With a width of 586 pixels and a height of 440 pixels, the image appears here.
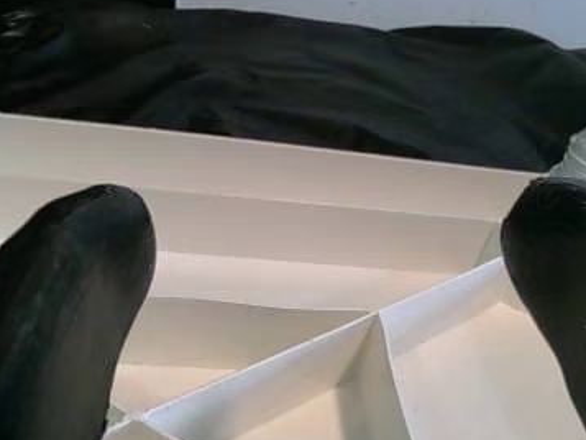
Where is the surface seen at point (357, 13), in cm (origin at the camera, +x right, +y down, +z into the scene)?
(6.4, -20.5, 65.9)

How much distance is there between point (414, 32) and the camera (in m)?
0.67

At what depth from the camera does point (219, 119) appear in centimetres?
43.8

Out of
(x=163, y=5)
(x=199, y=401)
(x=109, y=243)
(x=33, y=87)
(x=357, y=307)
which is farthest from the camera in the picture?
(x=163, y=5)

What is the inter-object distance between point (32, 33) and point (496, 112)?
0.36 m

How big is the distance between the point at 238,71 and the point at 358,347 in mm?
323

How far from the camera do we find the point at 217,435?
0.667 feet

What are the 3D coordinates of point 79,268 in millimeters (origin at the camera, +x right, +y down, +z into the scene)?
(-23, 5, 73)

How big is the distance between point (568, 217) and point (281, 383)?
0.461 ft

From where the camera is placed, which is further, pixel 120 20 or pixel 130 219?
pixel 120 20

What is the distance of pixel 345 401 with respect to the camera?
0.756 ft

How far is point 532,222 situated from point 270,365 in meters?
0.12

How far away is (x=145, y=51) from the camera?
0.50 m

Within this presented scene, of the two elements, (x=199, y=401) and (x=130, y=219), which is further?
(x=199, y=401)

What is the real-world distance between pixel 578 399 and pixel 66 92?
397mm

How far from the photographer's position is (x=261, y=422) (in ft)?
0.71

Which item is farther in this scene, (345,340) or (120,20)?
(120,20)

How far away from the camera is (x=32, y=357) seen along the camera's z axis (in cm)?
6.2

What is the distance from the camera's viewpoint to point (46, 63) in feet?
1.48

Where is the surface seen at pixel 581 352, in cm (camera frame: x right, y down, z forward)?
(3.6, 1.6, 8.5)

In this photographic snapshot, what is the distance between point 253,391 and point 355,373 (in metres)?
0.05

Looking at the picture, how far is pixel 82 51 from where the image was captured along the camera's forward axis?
476 millimetres

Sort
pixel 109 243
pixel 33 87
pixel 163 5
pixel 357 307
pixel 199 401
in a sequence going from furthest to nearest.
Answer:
pixel 163 5, pixel 33 87, pixel 357 307, pixel 199 401, pixel 109 243
